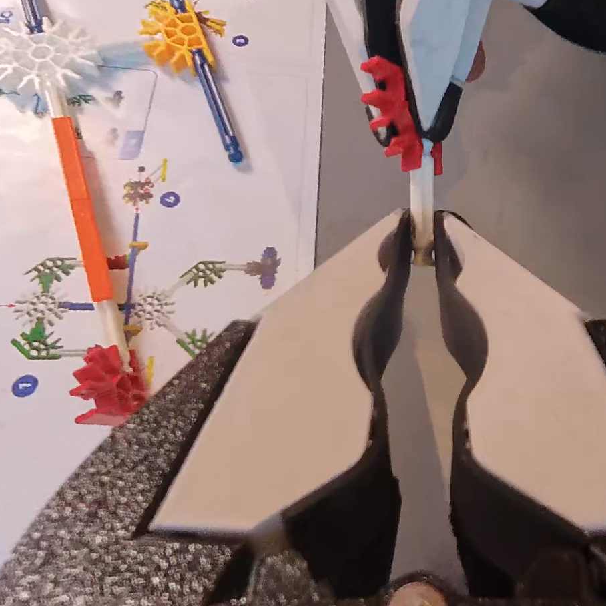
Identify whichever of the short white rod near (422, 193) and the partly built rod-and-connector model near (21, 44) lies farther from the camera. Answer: The partly built rod-and-connector model.
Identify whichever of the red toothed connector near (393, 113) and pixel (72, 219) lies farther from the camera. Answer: Pixel (72, 219).
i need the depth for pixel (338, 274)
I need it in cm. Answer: Approx. 11.0 cm.
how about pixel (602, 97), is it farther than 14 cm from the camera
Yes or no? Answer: Yes.
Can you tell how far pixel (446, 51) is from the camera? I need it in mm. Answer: Approx. 120 mm.
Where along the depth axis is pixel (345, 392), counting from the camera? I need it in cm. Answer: Approx. 8.3 cm.
